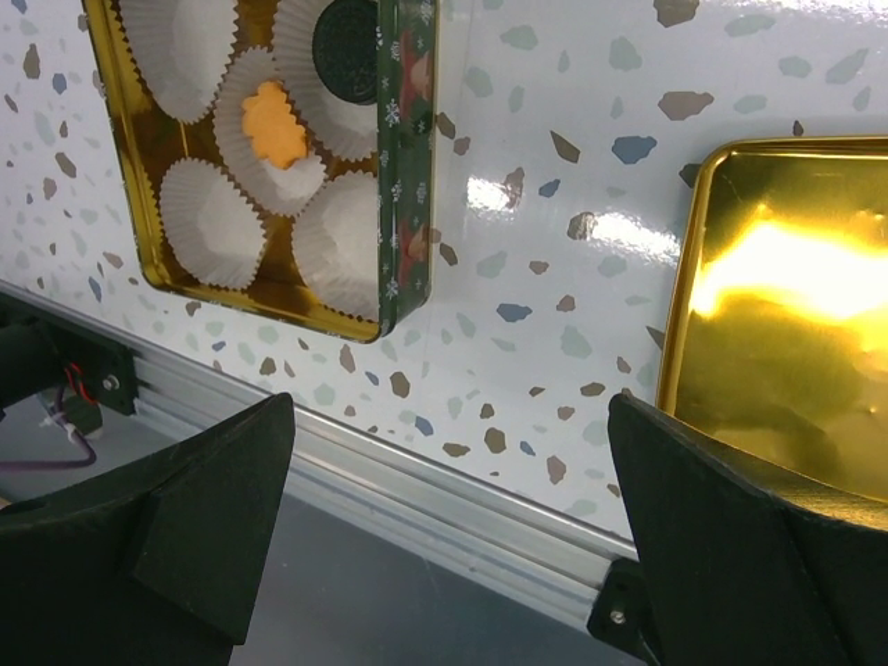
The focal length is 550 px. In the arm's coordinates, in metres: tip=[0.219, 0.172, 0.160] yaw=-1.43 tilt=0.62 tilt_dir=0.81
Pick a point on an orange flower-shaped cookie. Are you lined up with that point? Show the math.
Orange flower-shaped cookie: pixel (279, 139)
Spot straight below the gripper: (573, 269)
Gap right in the picture ≈ -0.157 m
Gap up in the picture ≈ 0.061 m
Picture right, in the arm's axes = (cos(yaw), sin(yaw)) = (cos(-1.43), sin(-1.43)) = (0.140, -0.990)
Picture up, in the arm's axes = (-sin(yaw), cos(yaw)) = (0.990, 0.140)
Move = gap right × picture right + gap up × picture up = -0.157 × (0.140, -0.990) + 0.061 × (0.990, 0.140) = (0.038, 0.164) m
Target = tip + move = (0.219, 0.172) + (0.038, 0.164) = (0.257, 0.336) m
Distance to move = √(0.038² + 0.164²) = 0.168 m
Lined up (within 0.02 m)? 0.168 ≥ 0.02, so no
